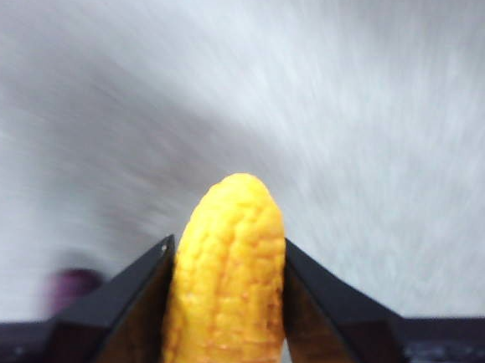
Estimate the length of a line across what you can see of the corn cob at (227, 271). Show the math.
Real size: about 3.0 cm
Opposite edges: (174, 271), (283, 272)
Size in the image = sqrt((283 - 174)^2 + (272 - 271)^2) = 109 px
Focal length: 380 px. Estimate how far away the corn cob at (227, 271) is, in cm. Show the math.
Distance from the camera = focal length * real size / size in the image = 380 * 3.0 / 109 = 10.5 cm
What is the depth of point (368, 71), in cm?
21.9
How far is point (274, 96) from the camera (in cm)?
23.0
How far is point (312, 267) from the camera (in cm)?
10.4
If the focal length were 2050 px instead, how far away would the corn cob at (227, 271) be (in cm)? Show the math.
Distance from the camera = focal length * real size / size in the image = 2050 * 3.0 / 109 = 56.4 cm
